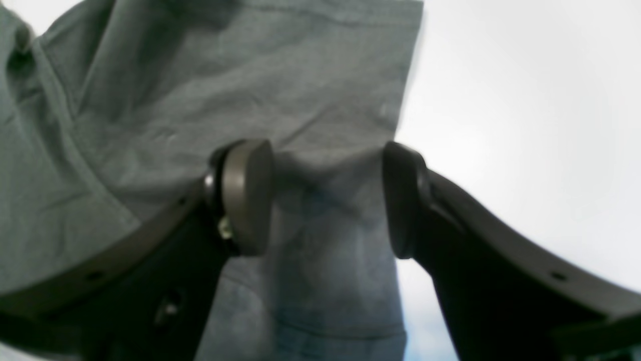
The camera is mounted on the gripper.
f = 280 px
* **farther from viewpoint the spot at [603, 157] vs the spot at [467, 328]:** spot at [603, 157]
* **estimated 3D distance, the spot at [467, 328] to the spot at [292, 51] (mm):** 125
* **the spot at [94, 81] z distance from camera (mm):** 122
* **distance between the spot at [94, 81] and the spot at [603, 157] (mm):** 241
